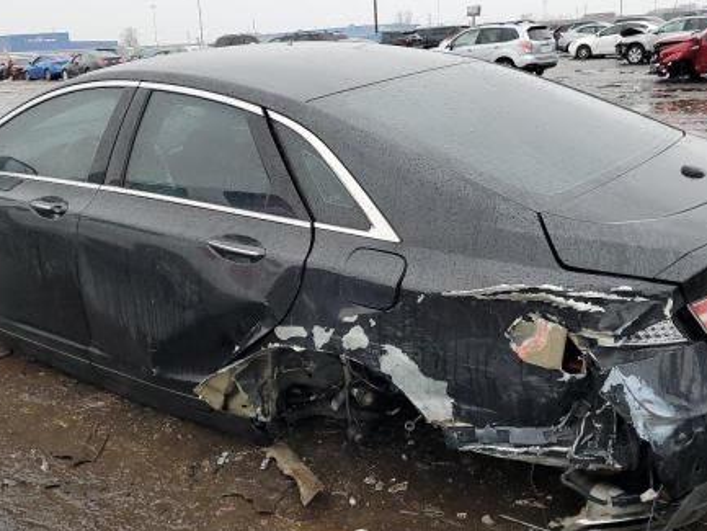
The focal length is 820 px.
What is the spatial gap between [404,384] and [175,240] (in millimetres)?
1087

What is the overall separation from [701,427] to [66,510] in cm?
227

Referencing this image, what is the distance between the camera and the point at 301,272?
9.10 feet

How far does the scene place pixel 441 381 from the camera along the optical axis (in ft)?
8.38

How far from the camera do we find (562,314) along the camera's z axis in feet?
7.65

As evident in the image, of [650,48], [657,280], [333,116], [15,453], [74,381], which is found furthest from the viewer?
[650,48]

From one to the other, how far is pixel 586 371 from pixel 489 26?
2524 centimetres

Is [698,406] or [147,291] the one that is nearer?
[698,406]

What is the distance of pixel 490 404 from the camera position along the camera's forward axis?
8.20ft

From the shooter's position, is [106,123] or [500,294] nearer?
[500,294]

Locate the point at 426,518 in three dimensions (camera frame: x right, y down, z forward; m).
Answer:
(0.26, 0.90, 2.88)

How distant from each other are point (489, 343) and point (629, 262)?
46 centimetres

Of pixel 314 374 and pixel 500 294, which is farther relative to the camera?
pixel 314 374

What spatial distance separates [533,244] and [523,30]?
24.4 meters

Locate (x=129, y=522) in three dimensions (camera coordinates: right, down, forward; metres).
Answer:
(-0.83, 0.95, 3.00)

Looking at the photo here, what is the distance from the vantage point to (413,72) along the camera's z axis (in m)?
3.41

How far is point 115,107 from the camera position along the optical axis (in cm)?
352

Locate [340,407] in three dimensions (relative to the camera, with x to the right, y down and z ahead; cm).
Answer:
(-5, 52, 301)

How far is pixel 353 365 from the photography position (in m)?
2.82

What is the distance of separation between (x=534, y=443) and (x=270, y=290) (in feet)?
3.38

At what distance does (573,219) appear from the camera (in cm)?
245

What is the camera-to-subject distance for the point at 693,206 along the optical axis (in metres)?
2.54

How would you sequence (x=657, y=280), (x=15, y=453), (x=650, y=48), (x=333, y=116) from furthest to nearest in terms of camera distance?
(x=650, y=48)
(x=15, y=453)
(x=333, y=116)
(x=657, y=280)
